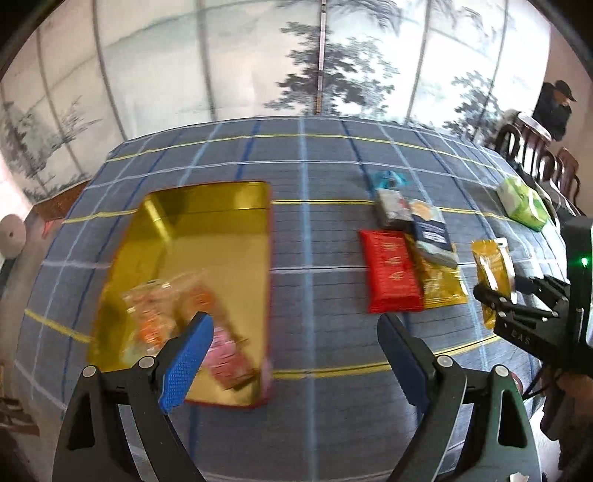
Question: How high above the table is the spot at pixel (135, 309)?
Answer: approx. 4.0cm

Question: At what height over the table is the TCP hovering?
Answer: approx. 8.4cm

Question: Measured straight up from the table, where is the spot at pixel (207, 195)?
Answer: approx. 3.4cm

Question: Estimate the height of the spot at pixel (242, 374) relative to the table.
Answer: approx. 2.6cm

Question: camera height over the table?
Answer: approx. 21.0cm

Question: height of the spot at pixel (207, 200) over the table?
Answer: approx. 2.7cm

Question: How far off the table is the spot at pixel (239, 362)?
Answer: approx. 2.9cm

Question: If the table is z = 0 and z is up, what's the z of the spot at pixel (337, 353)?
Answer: approx. 0.0cm

